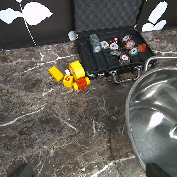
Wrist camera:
Operator: am I lined up on the case at (98, 61) to within 2 cm
Robot: No
Operator: How big is the sideways gap from the hand to the yellow block at (68, 81), and which way? Answer in a sentence.
Robot: Centering the tool tip on the yellow block at (68, 81) calls for a sideways translation of 7 cm left.
Operator: After a 20 cm push forward along its pointing axis, is the end effector still shy of the case at (98, 61)?
Robot: Yes
Operator: What forward distance along the gripper's axis separates the fingertips from the yellow block at (68, 81)? Answer in a sentence.
Robot: To be level with the yellow block at (68, 81), the gripper must still advance 33 cm.
